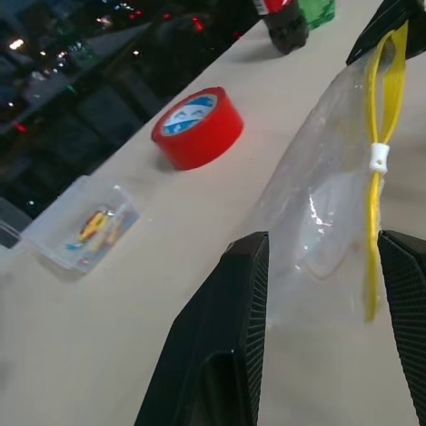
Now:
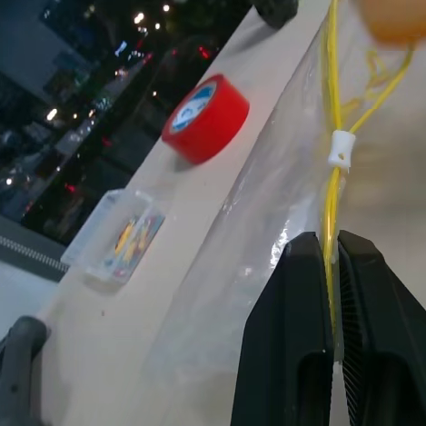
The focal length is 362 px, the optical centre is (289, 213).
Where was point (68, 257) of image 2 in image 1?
[27, 231]
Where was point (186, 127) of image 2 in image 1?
[179, 132]
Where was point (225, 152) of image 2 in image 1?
[212, 166]
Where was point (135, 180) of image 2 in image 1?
[110, 164]
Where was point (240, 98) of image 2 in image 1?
[236, 117]
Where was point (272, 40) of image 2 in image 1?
[276, 62]
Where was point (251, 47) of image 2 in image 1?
[254, 60]
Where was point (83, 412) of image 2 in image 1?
[25, 400]
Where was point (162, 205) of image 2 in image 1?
[138, 202]
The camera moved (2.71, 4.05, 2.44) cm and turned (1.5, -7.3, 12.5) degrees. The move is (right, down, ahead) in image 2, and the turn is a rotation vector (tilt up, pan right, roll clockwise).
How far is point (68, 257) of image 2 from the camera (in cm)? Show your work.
Match in image 1: (27, 231)
Lens distortion: small
Corrected for the turn = (27, 231) rotated by (-1.5, 7.3, -12.5) degrees = (101, 286)
Disparity in x = 101 - 68 = 33 px
Pixels from centre = 101 - 289 = -188 px
Depth = (focal length * move right - pixels from centre * move ahead) / disparity = (362 * 2.71 - (-188) * 2.44) / 33 = (981.02 - (-458.72)) / 33 = 1439.74 / 33 = 43.6 cm
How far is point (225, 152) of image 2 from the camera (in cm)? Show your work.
Match in image 1: (212, 166)
Lens distortion: small
Corrected for the turn = (212, 166) rotated by (-1.5, 7.3, -12.5) degrees = (252, 189)
Disparity in y = 189 - 152 = 37 px
Pixels from centre = 189 - 213 = -24 px
Depth = (focal length * move down - pixels from centre * move ahead) / disparity = (362 * 4.05 - (-24) * 2.44) / 37 = (1466.1 - (-58.56)) / 37 = 1524.66 / 37 = 41.2 cm
